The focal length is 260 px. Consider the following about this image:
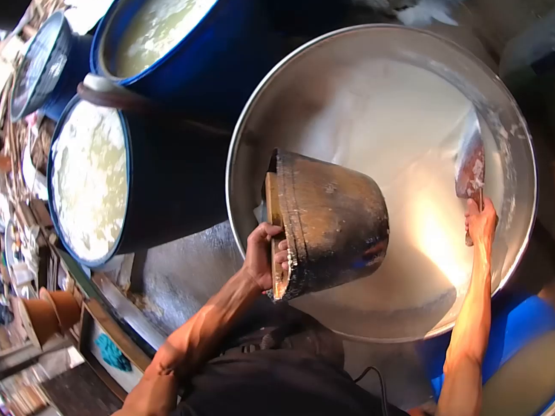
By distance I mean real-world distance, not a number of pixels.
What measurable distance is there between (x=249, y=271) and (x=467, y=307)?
440 mm

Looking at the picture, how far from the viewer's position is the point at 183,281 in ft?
5.234

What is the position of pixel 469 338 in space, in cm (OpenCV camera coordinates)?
(34.7, 25.1, 33.9)

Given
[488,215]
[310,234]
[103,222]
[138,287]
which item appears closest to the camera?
[310,234]

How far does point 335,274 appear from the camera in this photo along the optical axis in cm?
41.5

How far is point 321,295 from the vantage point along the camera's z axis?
0.744 metres

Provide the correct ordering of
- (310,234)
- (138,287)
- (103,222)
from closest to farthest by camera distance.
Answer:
(310,234) < (103,222) < (138,287)

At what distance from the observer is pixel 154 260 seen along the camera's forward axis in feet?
5.368

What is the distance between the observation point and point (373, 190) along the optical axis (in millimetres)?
465

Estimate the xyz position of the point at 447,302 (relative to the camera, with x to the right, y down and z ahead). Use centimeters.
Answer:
(47.8, 28.0, 59.4)

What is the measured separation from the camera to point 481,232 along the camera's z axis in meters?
0.446

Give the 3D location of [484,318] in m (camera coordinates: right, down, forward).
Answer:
(0.390, 0.222, 0.349)

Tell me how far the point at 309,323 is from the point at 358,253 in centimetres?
19.3

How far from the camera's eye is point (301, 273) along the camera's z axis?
37.9 cm

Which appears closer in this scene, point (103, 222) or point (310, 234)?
point (310, 234)

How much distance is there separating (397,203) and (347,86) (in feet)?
1.209

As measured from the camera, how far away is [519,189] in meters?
0.489

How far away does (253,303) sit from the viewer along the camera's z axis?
45.7cm

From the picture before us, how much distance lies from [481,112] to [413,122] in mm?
242

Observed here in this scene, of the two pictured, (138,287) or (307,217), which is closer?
(307,217)

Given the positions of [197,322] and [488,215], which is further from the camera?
[488,215]

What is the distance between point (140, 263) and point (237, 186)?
1407mm

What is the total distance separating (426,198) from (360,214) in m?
0.369
